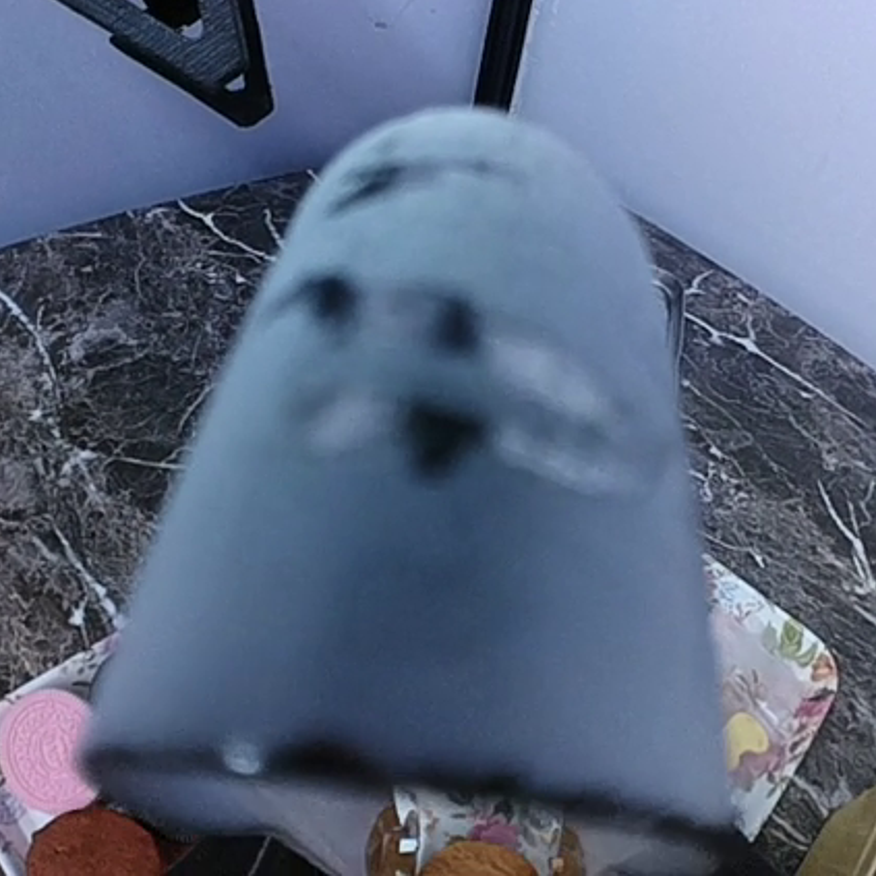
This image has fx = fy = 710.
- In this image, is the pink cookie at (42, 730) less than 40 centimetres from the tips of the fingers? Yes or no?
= Yes.
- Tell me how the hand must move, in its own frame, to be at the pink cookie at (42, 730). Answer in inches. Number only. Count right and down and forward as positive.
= (-5.6, 3.8, 2.2)
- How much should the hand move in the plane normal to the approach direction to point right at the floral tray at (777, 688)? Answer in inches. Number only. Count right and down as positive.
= (5.0, 5.6)
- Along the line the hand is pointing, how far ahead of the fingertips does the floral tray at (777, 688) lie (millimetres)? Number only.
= 118
